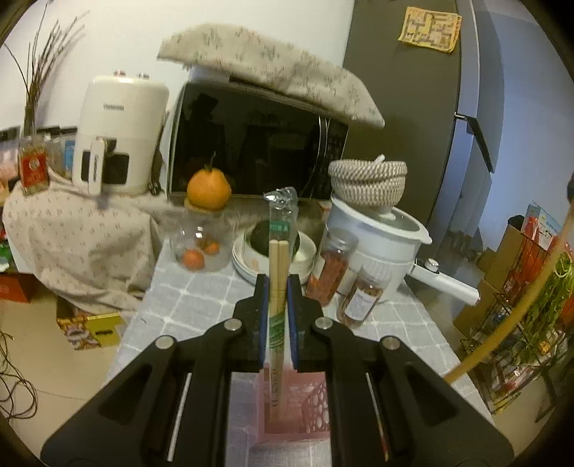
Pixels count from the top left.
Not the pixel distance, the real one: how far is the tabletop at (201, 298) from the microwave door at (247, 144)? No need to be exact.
33 cm
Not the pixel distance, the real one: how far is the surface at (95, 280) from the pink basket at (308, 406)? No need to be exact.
52 cm
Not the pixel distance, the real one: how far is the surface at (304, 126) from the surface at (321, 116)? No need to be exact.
6 cm
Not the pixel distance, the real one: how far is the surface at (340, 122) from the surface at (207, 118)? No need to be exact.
36 cm
